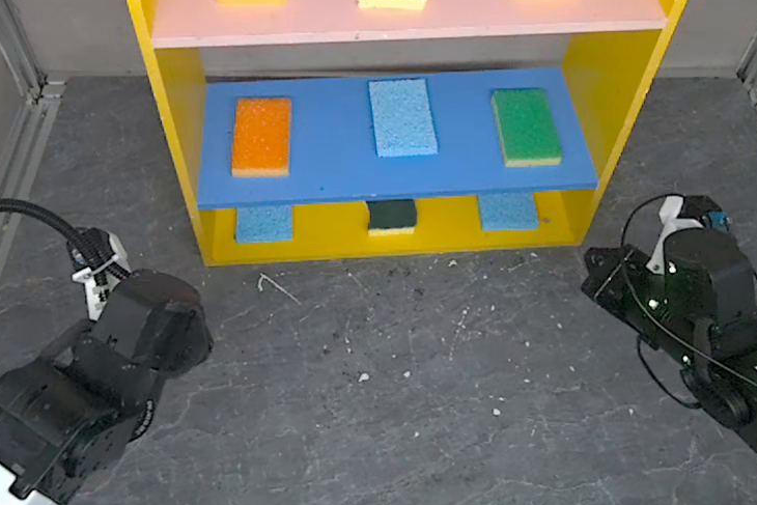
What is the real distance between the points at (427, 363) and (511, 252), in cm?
20.4
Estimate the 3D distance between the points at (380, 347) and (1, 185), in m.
0.643
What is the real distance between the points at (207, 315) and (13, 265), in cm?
27.9
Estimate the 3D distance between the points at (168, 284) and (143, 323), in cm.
7.1
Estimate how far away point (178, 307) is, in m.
0.550
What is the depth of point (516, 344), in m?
0.940
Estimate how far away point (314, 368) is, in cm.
92.0
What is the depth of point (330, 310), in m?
0.968
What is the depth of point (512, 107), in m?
0.974
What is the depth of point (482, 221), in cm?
102.1
